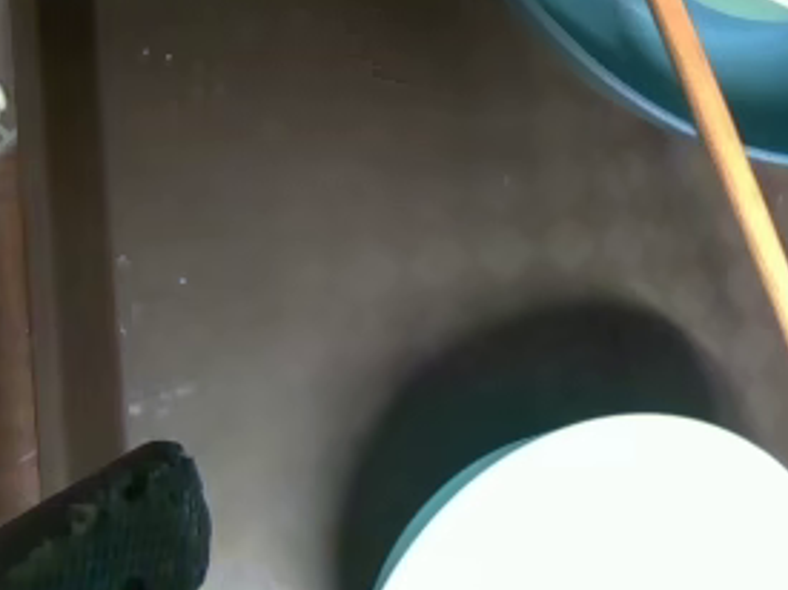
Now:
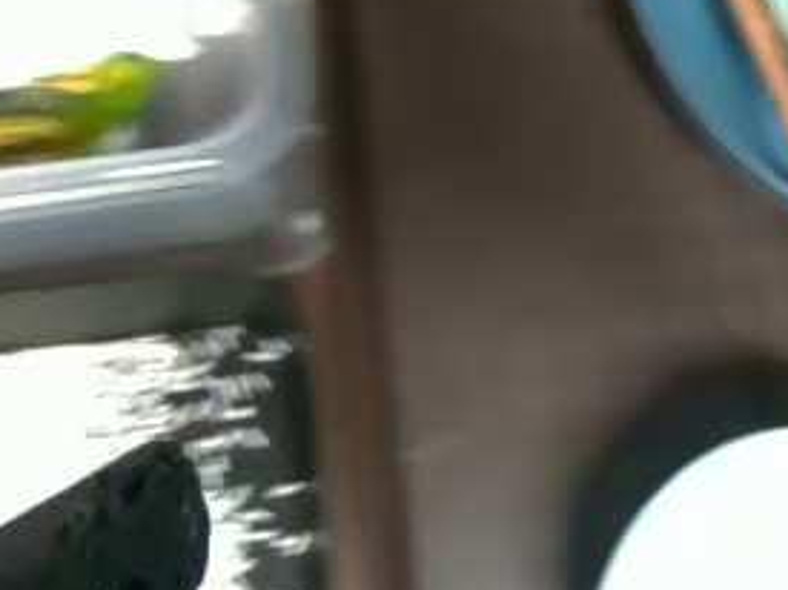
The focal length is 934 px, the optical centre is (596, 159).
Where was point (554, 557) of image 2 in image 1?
[321, 540]
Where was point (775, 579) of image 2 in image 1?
[581, 569]
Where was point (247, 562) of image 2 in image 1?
out of view
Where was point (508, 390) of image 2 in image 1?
[263, 335]
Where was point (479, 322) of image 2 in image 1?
[229, 245]
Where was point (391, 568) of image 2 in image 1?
hidden
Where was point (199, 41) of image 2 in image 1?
out of view
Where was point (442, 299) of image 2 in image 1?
[178, 213]
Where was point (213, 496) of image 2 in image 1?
out of view
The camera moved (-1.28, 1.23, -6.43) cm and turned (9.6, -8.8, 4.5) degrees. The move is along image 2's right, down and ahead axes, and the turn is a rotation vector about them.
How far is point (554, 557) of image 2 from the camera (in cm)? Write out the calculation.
Match in image 1: (321, 540)
Lens distortion: small
Without the rotation = (321, 540) rotated by (-9.6, 8.8, -4.5) degrees = (493, 739)
Shift in y = 739 − 557 = 182 px
Pixels from centre = 739 − 159 = 580 px
Depth = (focal length × move down − pixels from centre × move ahead) / shift = (934 × 1.23 − 580 × (-6.43)) / 182 = (1148.82 − (-3729.4)) / 182 = 4878.22 / 182 = 26.8 cm
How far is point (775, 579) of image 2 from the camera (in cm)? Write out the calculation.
Match in image 1: (581, 569)
Lens distortion: small
Without the rotation = (581, 569) rotated by (-9.6, 8.8, -4.5) degrees = (774, 773)
Shift in y = 773 − 579 = 194 px
Pixels from centre = 773 − 159 = 614 px
Depth = (focal length × move down − pixels from centre × move ahead) / shift = (934 × 1.23 − 614 × (-6.43)) / 194 = (1148.82 − (-3948.02)) / 194 = 5096.84 / 194 = 26.3 cm
